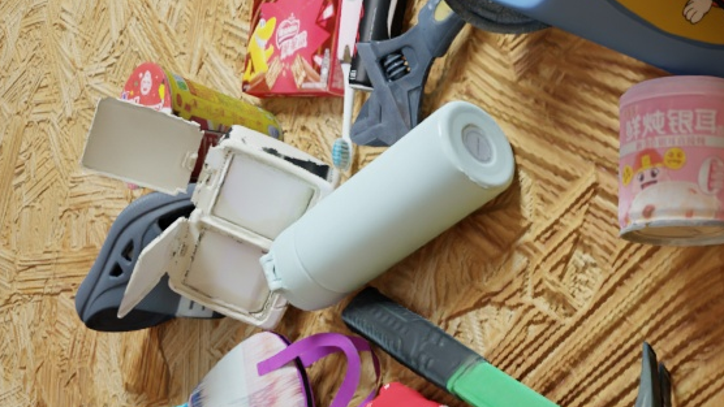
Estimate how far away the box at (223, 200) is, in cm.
87.9
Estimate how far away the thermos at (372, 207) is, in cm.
81.1
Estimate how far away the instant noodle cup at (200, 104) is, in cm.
96.8
